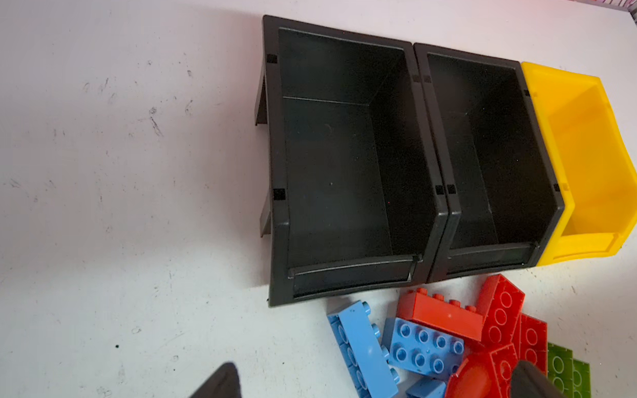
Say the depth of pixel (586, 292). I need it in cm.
About 33.4 cm
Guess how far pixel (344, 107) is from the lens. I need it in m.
About 0.327 m
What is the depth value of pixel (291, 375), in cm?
About 25.4 cm
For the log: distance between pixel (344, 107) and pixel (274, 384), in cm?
About 22.4 cm
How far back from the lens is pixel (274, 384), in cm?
About 25.0 cm
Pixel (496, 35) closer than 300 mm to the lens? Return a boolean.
False
